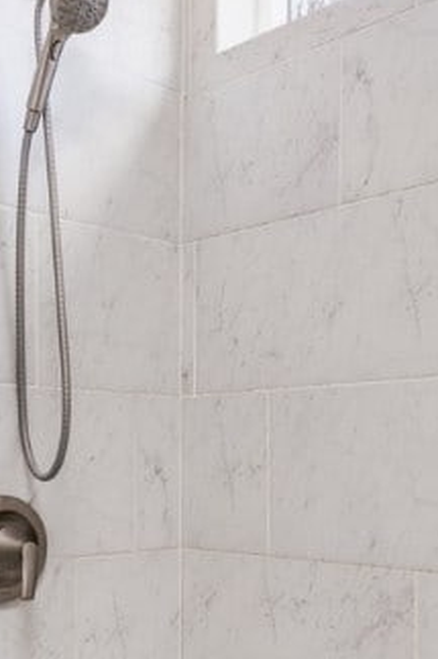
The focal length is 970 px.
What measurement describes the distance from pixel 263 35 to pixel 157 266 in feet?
1.27

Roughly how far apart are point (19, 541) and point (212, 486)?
37 cm

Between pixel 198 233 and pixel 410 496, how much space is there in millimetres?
584

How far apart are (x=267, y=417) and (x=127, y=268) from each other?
1.07 feet

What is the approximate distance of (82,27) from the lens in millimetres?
1346

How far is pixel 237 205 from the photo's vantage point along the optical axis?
5.13 feet

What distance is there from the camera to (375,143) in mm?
1382

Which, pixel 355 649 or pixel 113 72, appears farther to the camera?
pixel 113 72

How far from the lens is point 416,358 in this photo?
1.30m

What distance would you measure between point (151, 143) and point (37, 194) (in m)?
0.27

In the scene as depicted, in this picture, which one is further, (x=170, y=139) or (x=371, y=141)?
(x=170, y=139)

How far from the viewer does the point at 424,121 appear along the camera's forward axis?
1330mm

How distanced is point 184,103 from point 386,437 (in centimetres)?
70

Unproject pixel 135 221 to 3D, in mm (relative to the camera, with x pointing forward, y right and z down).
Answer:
(1575, -135, -170)

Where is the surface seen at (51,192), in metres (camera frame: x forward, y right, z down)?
(1.35, -0.23, -0.19)

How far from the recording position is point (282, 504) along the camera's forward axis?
1.44 meters

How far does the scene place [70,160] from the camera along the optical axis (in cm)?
148

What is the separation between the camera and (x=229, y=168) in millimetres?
1586

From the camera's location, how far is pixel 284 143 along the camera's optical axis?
151 centimetres

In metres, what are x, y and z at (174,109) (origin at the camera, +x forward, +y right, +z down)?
(1.67, -0.08, -0.36)
